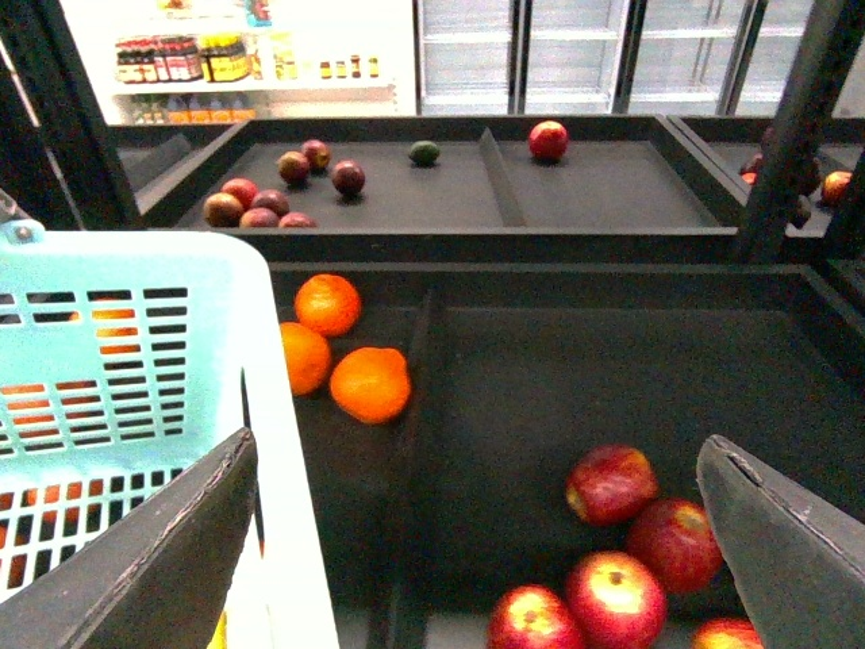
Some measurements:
Q: To drag the basket at (133, 330) toward the centre of the photo, which way should it be pulled, left or right?
A: Right.
Q: To centre the red apple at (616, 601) in the shot, which way should the camera pan, right or left?
A: Right.
